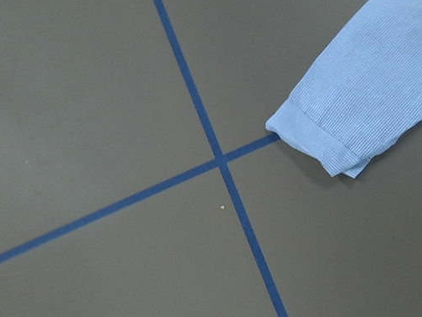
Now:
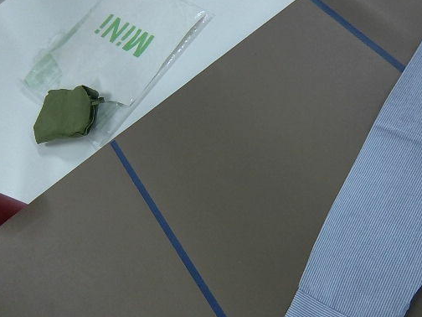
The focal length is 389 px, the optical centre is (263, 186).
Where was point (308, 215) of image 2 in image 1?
[320, 25]
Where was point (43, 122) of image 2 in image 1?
out of view
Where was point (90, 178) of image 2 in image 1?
out of view
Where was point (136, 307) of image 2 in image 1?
[108, 78]
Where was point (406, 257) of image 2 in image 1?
[410, 92]
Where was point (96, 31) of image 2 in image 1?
out of view
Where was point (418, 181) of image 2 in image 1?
out of view
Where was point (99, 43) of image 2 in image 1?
out of view
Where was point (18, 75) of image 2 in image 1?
out of view
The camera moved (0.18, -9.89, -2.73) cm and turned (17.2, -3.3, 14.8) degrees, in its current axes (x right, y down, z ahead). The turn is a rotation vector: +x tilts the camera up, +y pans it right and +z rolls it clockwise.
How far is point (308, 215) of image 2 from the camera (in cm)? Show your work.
In image 1: (320, 25)
Lens distortion: small
Without the rotation = (320, 25) rotated by (-17.2, 3.3, -14.8) degrees = (312, 137)
Shift in y = 137 - 215 = -78 px
Pixels from centre = 137 - 186 = -49 px
Depth = (focal length * move down - pixels from centre * move ahead) / shift = (389 * (-9.89) - (-49) * (-2.73)) / (-78) = (-3847.21 - 133.77) / (-78) = -3980.98 / (-78) = 51.0 cm
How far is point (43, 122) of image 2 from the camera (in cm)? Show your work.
In image 1: out of view, so can't triangulate
Depth ≈ 76.4 cm
